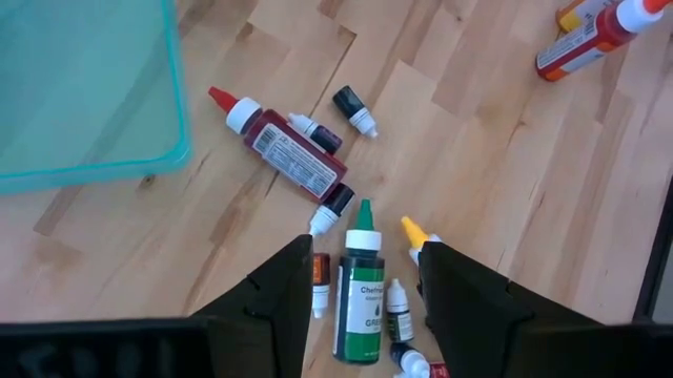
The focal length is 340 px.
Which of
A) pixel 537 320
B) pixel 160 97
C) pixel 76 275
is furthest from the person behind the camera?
pixel 160 97

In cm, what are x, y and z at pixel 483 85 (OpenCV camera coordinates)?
(14.0, -10.4, 32.9)

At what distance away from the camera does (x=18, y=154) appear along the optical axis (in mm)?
243

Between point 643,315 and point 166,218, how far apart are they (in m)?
0.444

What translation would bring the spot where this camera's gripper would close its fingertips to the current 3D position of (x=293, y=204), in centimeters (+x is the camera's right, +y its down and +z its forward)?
(-4.7, -0.9, 16.8)

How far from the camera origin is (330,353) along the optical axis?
0.268 metres

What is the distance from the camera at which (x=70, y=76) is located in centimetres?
25.6

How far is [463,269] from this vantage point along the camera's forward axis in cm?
8.2

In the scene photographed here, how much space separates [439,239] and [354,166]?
0.092 m

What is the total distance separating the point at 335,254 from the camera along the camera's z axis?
10.94 inches

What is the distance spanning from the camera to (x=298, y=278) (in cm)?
7.7

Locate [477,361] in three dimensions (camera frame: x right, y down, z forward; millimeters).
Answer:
(30, 37, 73)

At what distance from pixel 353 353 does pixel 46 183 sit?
0.250 metres

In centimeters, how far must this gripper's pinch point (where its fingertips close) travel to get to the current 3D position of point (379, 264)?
14.9

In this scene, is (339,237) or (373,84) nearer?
(339,237)

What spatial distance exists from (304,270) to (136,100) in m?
0.251

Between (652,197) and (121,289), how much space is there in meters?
0.502

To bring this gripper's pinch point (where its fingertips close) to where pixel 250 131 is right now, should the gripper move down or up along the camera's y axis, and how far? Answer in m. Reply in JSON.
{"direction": "up", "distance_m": 0.064}

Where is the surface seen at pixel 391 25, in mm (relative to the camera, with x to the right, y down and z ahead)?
(49, -157, 318)

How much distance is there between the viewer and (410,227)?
0.273 m

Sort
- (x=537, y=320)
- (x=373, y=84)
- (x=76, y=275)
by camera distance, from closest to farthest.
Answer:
(x=537, y=320) → (x=76, y=275) → (x=373, y=84)

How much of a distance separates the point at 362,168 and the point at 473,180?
10.7 centimetres

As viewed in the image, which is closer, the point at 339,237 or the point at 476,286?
the point at 476,286

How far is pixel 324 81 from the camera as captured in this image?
0.297 metres

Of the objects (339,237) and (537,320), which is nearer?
(537,320)

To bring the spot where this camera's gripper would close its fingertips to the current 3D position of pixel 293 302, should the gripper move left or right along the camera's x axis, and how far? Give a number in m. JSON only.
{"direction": "left", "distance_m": 0.020}

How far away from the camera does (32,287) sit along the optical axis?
0.767 feet
